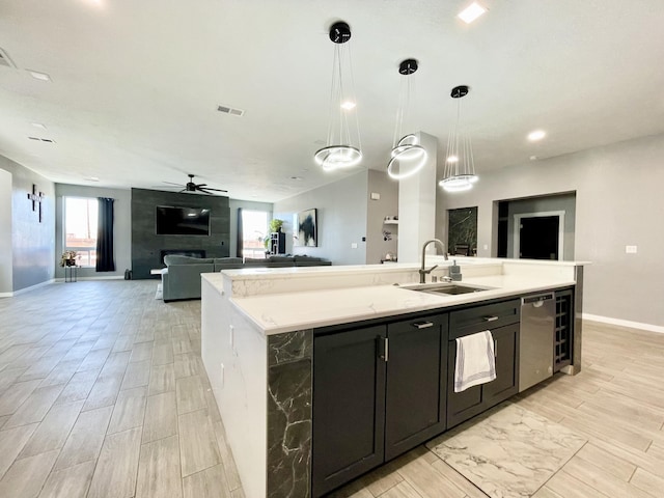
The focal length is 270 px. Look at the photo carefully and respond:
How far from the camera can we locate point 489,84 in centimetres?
272

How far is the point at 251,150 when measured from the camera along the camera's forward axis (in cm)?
489

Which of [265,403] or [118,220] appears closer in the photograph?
[265,403]

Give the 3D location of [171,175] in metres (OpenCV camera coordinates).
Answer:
(-4.08, -1.86, 6.88)

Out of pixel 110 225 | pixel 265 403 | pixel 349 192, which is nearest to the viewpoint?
pixel 265 403

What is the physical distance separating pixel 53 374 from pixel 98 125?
3.28 m

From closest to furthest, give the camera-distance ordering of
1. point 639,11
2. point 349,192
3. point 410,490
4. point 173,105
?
point 410,490
point 639,11
point 173,105
point 349,192

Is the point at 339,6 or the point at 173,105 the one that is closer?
the point at 339,6

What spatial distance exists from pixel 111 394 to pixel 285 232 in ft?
26.0

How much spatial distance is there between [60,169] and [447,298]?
880cm

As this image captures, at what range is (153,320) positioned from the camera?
421 cm

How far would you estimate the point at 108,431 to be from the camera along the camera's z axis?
5.77ft

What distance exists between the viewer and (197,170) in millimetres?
6312

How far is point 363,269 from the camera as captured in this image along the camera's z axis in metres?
2.16

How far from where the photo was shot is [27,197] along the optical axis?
20.2 feet

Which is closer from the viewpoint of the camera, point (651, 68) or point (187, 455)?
point (187, 455)

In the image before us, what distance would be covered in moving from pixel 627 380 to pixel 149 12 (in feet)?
16.4

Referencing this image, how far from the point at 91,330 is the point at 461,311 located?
15.1 feet

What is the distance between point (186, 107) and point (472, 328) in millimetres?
3808

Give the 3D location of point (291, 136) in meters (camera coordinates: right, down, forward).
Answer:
(-0.63, -1.73, 4.16)

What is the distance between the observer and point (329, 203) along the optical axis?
718 cm

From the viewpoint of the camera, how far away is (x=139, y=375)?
8.23 ft

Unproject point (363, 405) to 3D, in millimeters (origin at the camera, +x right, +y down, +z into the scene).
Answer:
(153, 754, 1307)
